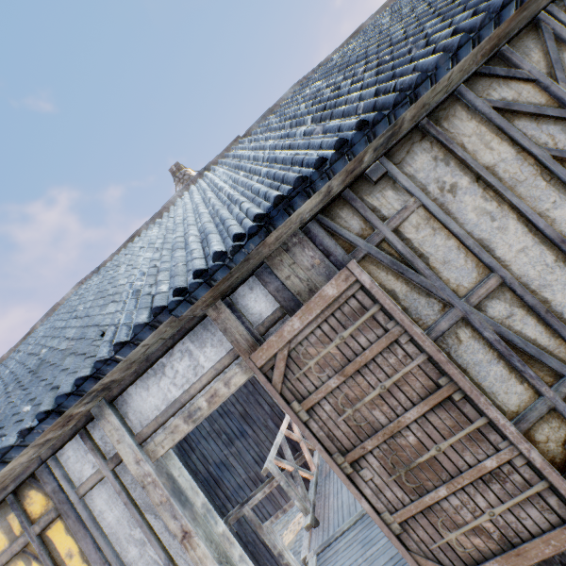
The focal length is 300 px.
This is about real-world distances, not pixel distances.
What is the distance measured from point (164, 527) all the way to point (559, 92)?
488 cm

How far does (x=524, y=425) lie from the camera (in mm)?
2182

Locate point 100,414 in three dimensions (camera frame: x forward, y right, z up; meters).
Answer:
(2.69, -1.62, -1.17)

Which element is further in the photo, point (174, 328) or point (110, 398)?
point (110, 398)

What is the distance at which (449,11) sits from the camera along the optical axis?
2687 millimetres

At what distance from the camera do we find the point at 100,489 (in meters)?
2.68

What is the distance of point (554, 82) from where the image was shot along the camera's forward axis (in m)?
2.46

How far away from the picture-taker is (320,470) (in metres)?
6.08

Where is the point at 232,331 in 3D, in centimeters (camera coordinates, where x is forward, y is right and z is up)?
(260, -43, -42)

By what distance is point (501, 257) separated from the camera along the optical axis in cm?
238

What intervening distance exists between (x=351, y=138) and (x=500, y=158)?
1415mm

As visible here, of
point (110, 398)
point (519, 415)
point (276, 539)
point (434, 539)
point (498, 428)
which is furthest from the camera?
point (276, 539)

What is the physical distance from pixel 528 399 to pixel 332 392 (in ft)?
4.89

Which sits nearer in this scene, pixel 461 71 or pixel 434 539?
pixel 434 539

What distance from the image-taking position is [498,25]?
2068 mm

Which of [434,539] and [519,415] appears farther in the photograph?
[519,415]

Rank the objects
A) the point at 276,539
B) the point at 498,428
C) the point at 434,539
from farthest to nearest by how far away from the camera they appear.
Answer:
the point at 276,539, the point at 434,539, the point at 498,428

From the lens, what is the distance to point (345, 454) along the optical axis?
2223 mm

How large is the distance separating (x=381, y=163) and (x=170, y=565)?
3.81 meters

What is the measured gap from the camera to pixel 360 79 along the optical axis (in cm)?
308

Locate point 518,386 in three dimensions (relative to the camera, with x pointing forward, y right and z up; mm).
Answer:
(2244, 1799, -789)

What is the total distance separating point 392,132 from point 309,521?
194 inches

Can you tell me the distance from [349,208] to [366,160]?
414 mm
